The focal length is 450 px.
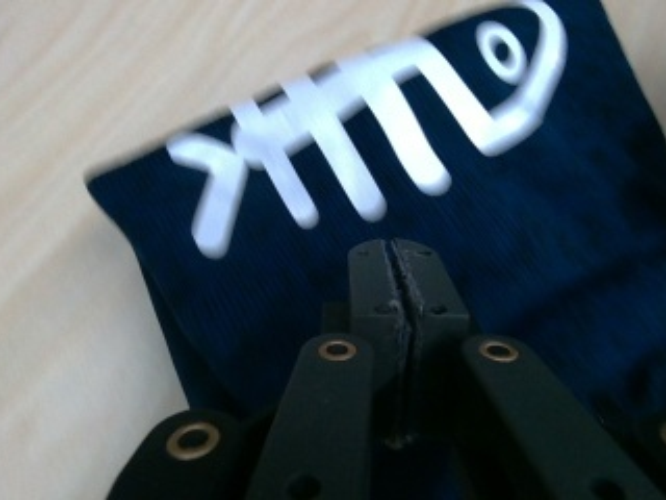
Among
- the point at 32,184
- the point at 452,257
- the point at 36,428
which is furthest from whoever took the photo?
the point at 32,184

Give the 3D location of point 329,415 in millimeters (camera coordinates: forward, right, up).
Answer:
(57, 0, -21)

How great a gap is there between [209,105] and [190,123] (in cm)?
1.2

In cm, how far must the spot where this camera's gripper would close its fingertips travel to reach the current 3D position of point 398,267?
1.8

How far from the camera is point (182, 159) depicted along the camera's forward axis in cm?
14.0

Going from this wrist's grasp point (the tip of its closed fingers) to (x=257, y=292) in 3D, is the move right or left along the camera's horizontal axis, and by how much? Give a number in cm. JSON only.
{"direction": "left", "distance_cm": 3.3}

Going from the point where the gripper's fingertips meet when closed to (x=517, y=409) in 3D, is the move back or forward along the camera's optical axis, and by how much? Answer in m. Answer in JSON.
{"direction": "back", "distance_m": 0.056}

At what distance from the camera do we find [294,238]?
124 millimetres

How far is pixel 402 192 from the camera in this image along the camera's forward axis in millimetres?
129

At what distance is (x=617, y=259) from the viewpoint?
14.2 cm

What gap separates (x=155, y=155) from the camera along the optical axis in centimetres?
14.0

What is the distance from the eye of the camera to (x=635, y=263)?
145 mm

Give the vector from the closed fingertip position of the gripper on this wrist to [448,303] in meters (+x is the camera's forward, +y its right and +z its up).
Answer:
(-0.031, 0.007, -0.002)

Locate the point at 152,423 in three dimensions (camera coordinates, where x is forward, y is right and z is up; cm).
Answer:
(15.2, -6.0, -5.8)

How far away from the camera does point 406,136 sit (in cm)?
14.2

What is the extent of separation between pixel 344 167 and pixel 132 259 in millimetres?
90

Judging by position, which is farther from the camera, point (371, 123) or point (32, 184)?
point (32, 184)

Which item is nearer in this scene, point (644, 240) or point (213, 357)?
point (213, 357)

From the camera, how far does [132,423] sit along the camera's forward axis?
5.98 inches

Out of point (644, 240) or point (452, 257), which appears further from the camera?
point (644, 240)

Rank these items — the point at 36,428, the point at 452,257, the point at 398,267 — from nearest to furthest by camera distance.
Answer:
the point at 398,267
the point at 452,257
the point at 36,428

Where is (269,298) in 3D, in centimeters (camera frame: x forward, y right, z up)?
(11.7, -1.6, -1.3)

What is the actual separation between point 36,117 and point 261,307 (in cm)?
14.6

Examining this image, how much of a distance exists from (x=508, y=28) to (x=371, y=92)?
59mm

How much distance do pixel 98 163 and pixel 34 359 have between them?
0.078 metres

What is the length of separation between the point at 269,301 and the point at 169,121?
11.7 centimetres

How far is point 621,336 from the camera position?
0.430 feet
